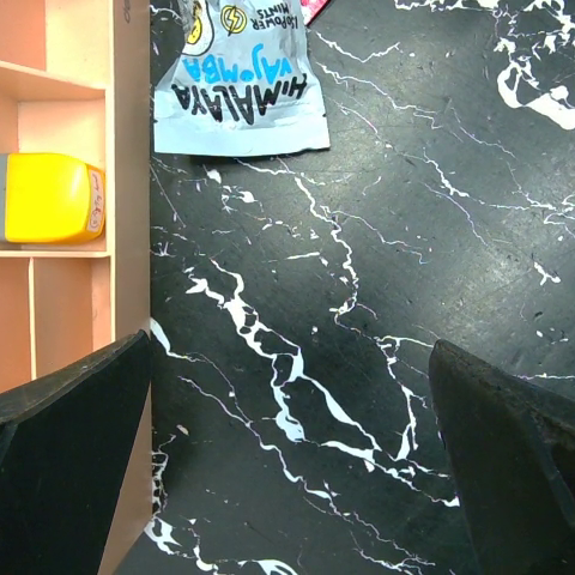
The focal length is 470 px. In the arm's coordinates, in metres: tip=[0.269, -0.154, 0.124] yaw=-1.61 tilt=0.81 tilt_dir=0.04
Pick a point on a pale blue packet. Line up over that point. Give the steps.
Pale blue packet: at (242, 95)
Where the gripper would land: (308, 312)
Offset right in the picture ≈ -0.033 m
Offset up in the picture ≈ 0.113 m
Picture right, in the arm's axes = (cos(yaw), sin(yaw)) = (cos(-1.61), sin(-1.61)) = (-0.039, -0.999)
Picture up, in the arm's axes = (-sin(yaw), cos(yaw)) = (0.999, -0.039)
Move = offset right * picture right + offset up * picture up = -0.033 * (-0.039, -0.999) + 0.113 * (0.999, -0.039) = (0.114, 0.029) m
Target = tip + move = (0.269, -0.154) + (0.114, 0.029) = (0.383, -0.125) m
Distance to move = sqrt(0.114^2 + 0.029^2) = 0.118 m
Lined up already (within 0.02 m)? 0.118 >= 0.02, so no
